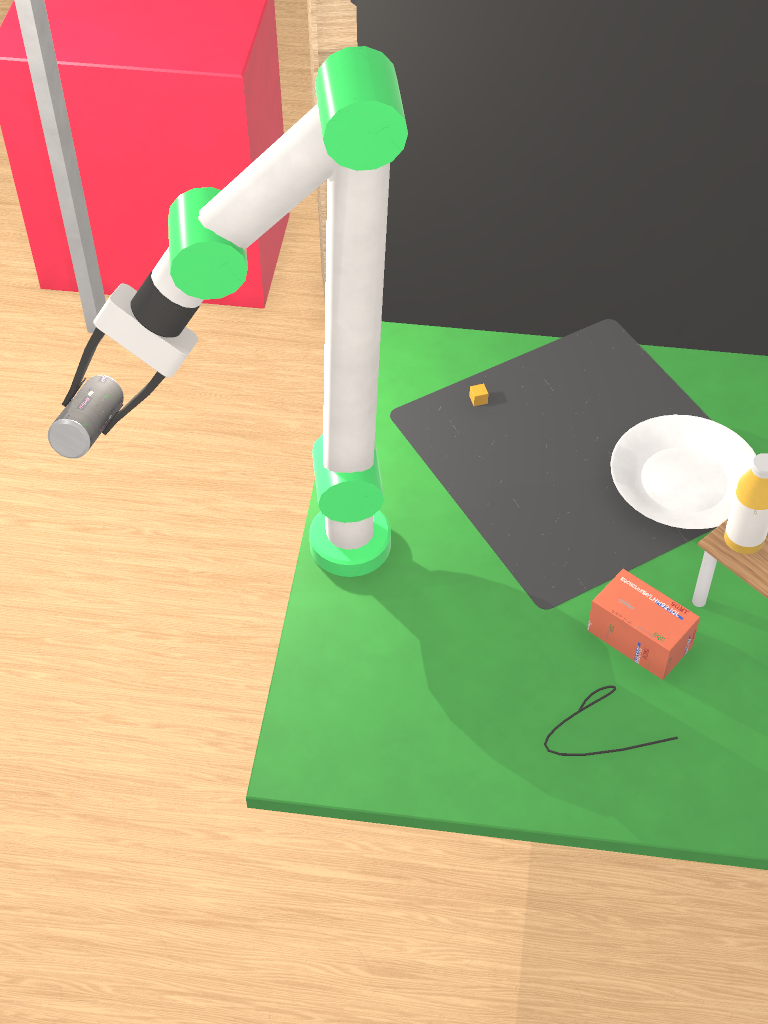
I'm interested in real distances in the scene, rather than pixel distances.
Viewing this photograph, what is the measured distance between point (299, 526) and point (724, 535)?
4.067 feet

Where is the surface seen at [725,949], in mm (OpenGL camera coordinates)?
(560, -717, -2489)

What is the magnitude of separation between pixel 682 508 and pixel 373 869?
0.864m

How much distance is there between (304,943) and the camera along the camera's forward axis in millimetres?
2501

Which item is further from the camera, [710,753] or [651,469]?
[651,469]

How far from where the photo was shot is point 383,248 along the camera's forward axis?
1701mm

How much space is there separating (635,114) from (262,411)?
1213 millimetres

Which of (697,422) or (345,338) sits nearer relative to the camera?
(345,338)

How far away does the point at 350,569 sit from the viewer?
82.09 inches

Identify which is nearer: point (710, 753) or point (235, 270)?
point (235, 270)

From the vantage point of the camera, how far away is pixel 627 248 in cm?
250.6

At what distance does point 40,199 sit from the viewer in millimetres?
3289

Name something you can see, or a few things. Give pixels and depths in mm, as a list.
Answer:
- cube (478, 395): 2286 mm
- plate (681, 470): 2213 mm

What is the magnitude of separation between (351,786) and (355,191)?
741 millimetres

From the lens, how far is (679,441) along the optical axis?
88.37 inches

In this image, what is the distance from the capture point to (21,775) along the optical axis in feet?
8.868

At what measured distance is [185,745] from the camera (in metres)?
2.739

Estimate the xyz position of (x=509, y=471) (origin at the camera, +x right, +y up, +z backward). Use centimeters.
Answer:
(18.4, 5.9, -222.0)
